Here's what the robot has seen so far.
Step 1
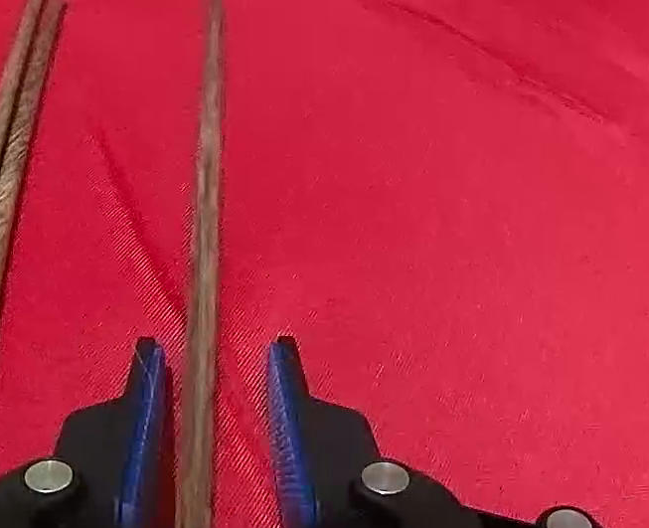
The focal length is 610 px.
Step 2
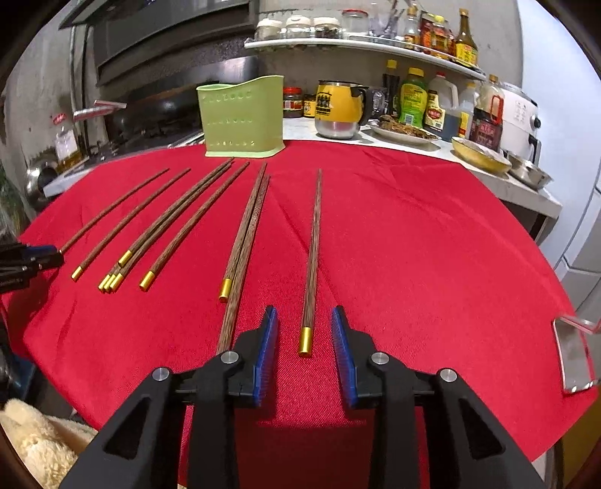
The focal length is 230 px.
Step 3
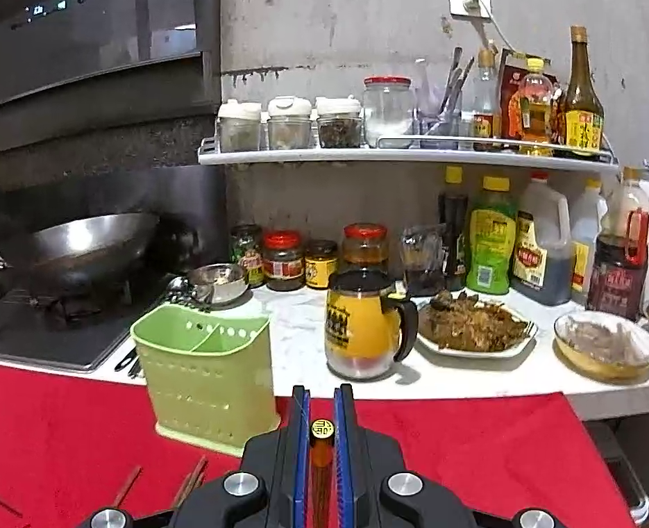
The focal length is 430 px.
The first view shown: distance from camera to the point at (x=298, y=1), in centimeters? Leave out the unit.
22.9
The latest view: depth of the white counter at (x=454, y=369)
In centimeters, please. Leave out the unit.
57.5
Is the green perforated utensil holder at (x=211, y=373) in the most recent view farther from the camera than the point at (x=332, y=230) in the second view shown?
Yes.
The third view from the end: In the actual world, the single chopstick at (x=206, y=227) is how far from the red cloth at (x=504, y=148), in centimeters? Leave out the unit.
10.1
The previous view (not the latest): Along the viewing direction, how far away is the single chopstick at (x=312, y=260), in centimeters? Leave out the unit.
16.8
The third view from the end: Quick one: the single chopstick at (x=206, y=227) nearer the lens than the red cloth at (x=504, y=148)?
Yes.
